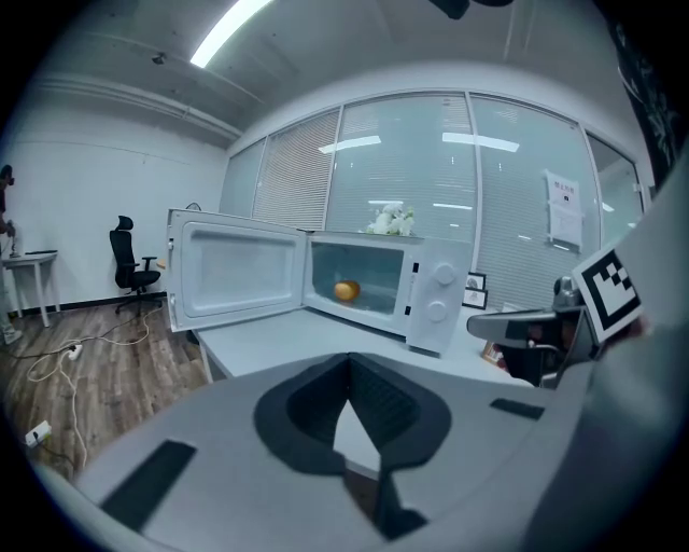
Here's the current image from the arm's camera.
the spot at (325, 135) camera distance (centimeters):
124
the spot at (487, 260) distance to camera (centimeters):
80
measured distance the spot at (373, 424) to the spot at (487, 260) (centimeters):
112
the spot at (341, 216) distance from lens (centimeters):
121
viewer distance to the spot at (349, 394) (centimeters):
10
the spot at (251, 291) / the spot at (293, 238) distance (centimeters):
18
the spot at (251, 291) depth (centimeters):
38
